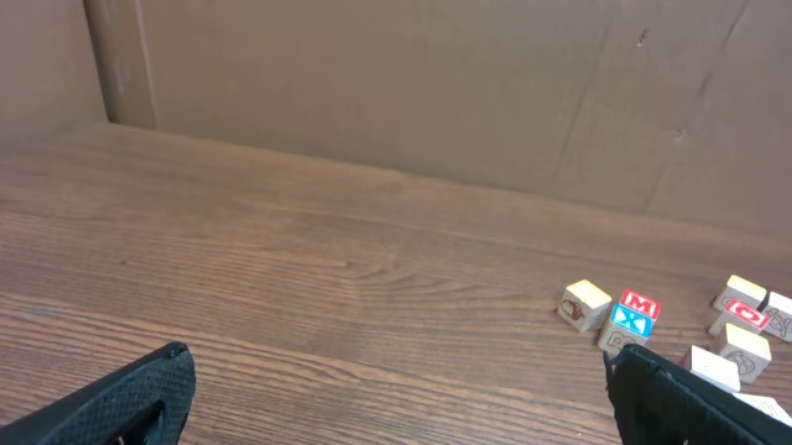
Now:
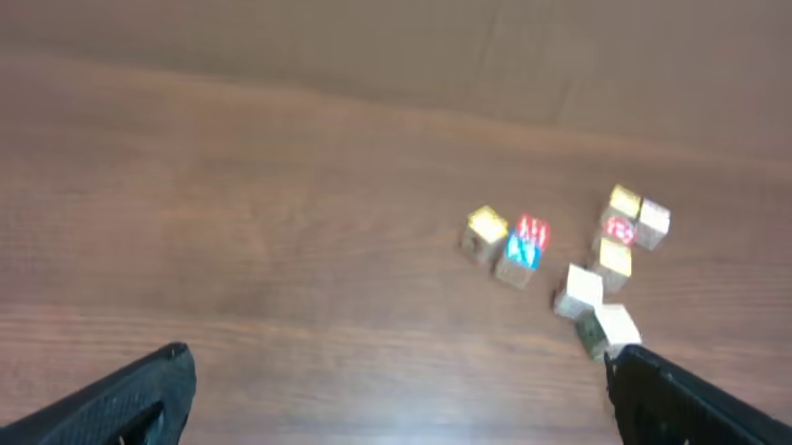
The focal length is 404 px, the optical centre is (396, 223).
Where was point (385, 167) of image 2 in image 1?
[474, 236]
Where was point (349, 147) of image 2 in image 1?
[439, 218]
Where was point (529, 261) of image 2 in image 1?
[639, 329]
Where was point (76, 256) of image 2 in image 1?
[189, 282]
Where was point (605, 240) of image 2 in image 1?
[729, 323]
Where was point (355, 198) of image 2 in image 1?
[445, 260]
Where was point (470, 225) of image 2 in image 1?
[569, 289]
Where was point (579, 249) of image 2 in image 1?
[695, 330]
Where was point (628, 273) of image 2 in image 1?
[768, 357]
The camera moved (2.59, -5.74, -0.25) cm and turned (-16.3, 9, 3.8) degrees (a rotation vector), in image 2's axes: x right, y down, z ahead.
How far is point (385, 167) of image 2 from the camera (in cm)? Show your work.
Same point in image 1: (474, 236)
Lens distortion: small
With the camera's turn undone = (474, 236) rotated by (16.3, -9, -3.8) degrees = (408, 116)
Disparity in y = 116 - 167 = -51 px
Pixels from centre = 116 - 223 = -107 px
Depth = (focal length * move down - pixels from centre * move ahead) / disparity = (404 * (-5.74) - (-107) * (-0.25)) / (-51) = (-2318.96 - 26.75) / (-51) = -2345.71 / (-51) = 46.0 cm
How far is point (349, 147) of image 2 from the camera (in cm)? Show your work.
Same point in image 1: (439, 218)
Lens distortion: small
With the camera's turn undone = (439, 218) rotated by (16.3, -9, -3.8) degrees = (371, 99)
Disparity in y = 99 - 147 = -48 px
Pixels from centre = 99 - 223 = -124 px
Depth = (focal length * move down - pixels from centre * move ahead) / disparity = (404 * (-5.74) - (-124) * (-0.25)) / (-48) = (-2318.96 - 31) / (-48) = -2349.96 / (-48) = 49.0 cm
